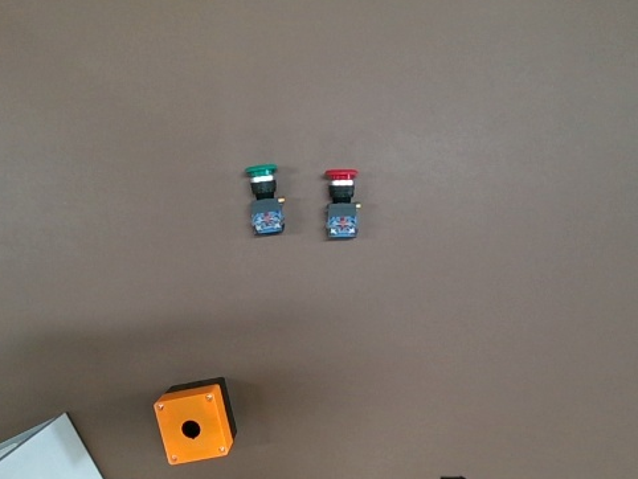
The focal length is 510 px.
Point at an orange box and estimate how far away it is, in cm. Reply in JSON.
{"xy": [195, 418], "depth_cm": 59.3}
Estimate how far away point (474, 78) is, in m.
0.59
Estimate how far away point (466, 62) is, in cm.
58.3
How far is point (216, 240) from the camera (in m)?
0.62
